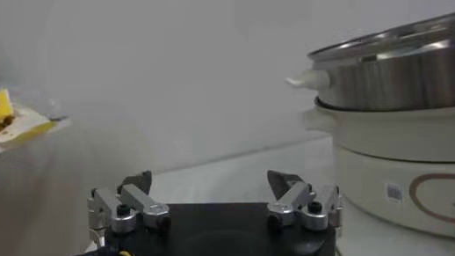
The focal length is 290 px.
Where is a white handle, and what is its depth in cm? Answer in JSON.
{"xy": [314, 80], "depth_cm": 37.9}
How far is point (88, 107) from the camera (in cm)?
77.8
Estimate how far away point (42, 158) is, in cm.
82.4
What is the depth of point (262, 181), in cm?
56.2
